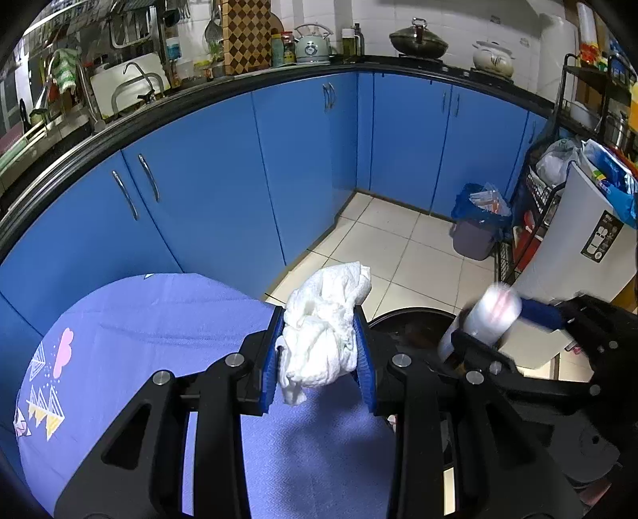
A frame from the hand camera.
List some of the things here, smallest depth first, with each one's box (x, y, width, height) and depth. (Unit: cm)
black trash bin: [369, 307, 87, 162]; 32.3 cm
blue cabinet: [123, 94, 161, 203]; 50.6 cm
blue cabinet: [252, 77, 83, 187]; 69.6 cm
blue cabinet: [431, 86, 97, 131]; 79.4 cm
blue cabinet: [370, 73, 81, 137]; 95.0 cm
blue cabinet: [325, 73, 33, 141]; 95.6 cm
gray trash bin: [453, 220, 44, 41]; 96.8 cm

